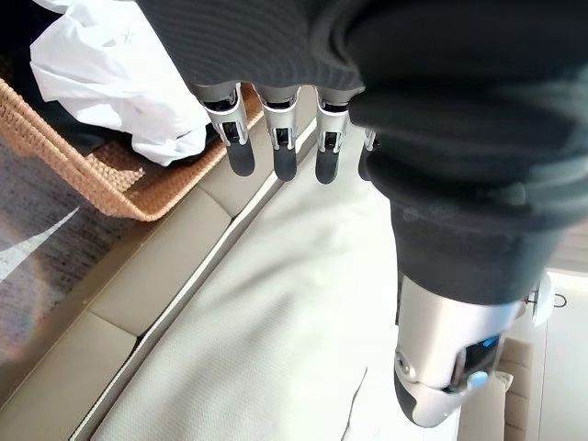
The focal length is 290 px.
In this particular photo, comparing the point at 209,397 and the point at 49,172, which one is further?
the point at 49,172

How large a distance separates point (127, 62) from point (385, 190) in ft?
1.090

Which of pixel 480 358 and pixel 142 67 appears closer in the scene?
pixel 480 358

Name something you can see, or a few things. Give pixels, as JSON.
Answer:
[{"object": "white garment", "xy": [118, 73]}]

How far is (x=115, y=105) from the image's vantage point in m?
0.309

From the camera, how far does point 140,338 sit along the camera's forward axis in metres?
0.370

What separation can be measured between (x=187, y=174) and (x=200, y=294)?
0.573 ft

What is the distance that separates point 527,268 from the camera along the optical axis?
0.176 ft

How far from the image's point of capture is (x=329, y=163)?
0.166 metres

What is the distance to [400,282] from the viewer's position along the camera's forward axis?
0.073 m

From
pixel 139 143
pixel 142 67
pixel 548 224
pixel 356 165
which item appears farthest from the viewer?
pixel 356 165

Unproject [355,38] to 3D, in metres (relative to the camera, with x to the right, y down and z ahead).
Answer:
(0.009, -0.037, 0.053)

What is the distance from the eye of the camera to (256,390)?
1.107ft

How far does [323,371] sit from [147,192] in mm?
355

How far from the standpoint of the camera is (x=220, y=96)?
0.110 m

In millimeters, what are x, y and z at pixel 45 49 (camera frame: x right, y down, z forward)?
(-238, -174, 257)

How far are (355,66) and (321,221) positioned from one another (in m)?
0.386

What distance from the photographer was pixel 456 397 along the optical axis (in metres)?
0.075
